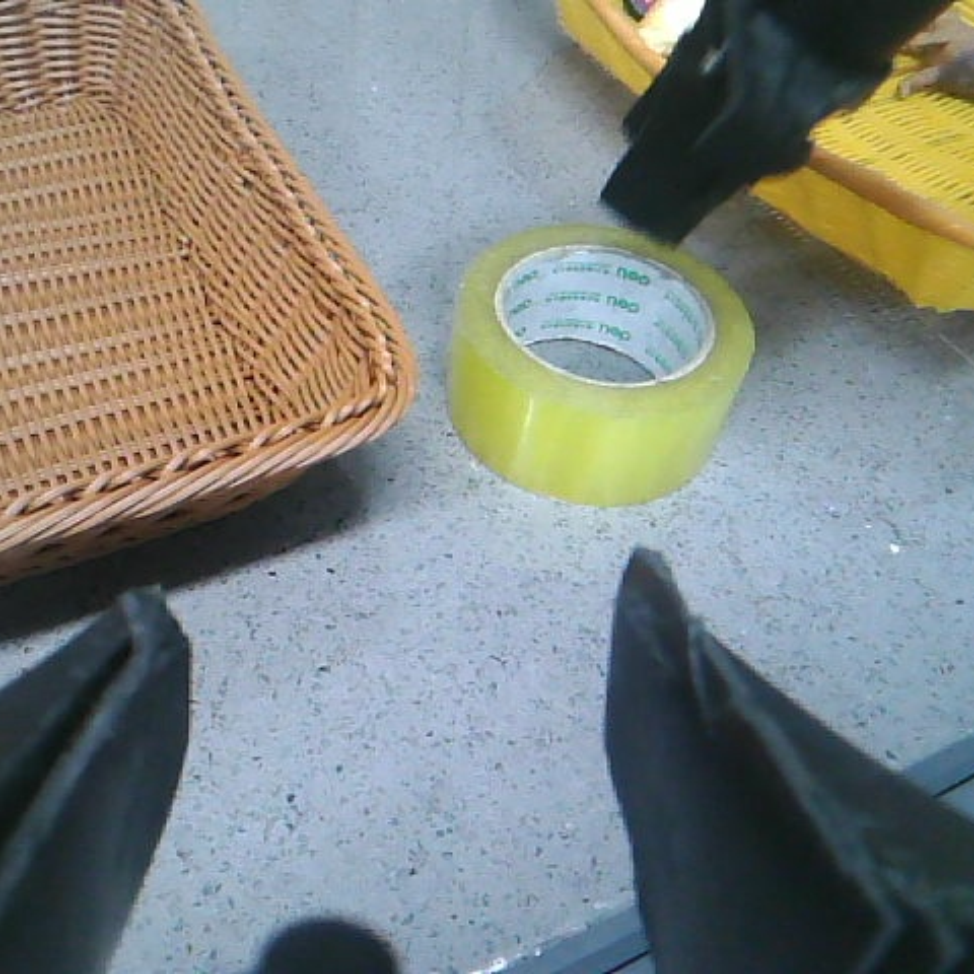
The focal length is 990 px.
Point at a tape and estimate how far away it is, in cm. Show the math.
Pixel: (571, 437)
Endpoints: (457, 320), (727, 410)
Span in the image = sqrt((727 - 457)**2 + (410 - 320)**2) = 285 px
Physical span ~ 10.0 cm
Distance = focal length * physical span / span in the image = 990 * 10.0 / 285 = 34.7 cm
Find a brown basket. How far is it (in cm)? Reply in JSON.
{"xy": [76, 323], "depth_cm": 38.9}
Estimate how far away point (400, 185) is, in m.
0.50
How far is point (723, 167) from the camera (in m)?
0.31
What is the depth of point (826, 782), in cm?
7.5
